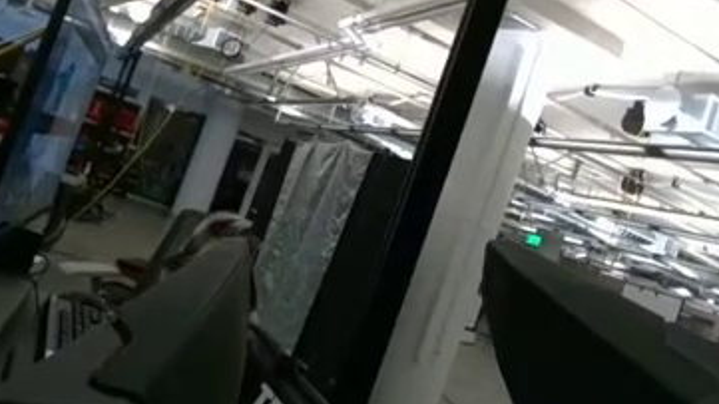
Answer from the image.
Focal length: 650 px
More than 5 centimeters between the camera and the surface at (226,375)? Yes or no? yes
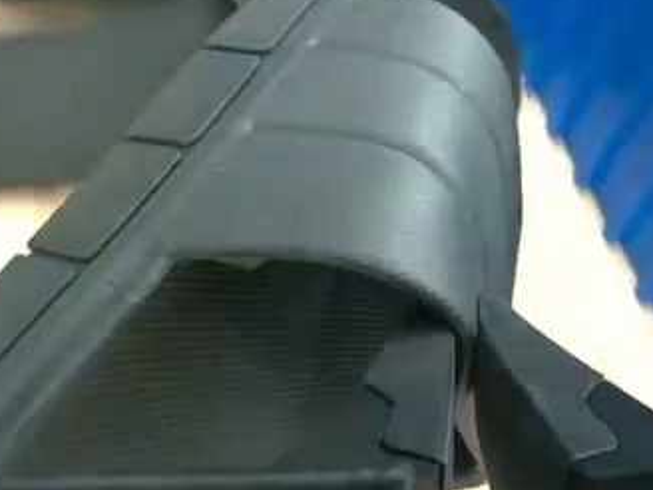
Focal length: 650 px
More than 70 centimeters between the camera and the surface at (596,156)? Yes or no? no
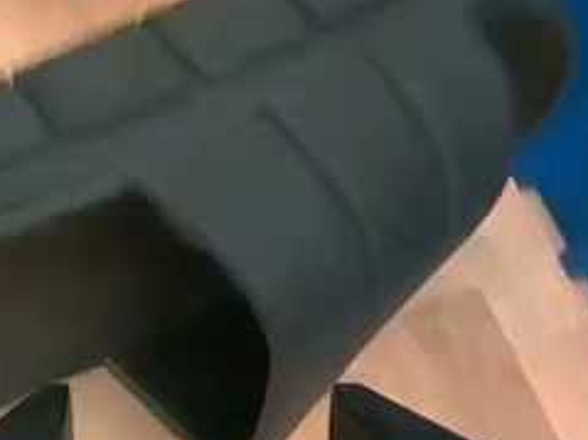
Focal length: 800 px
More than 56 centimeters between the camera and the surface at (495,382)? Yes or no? no
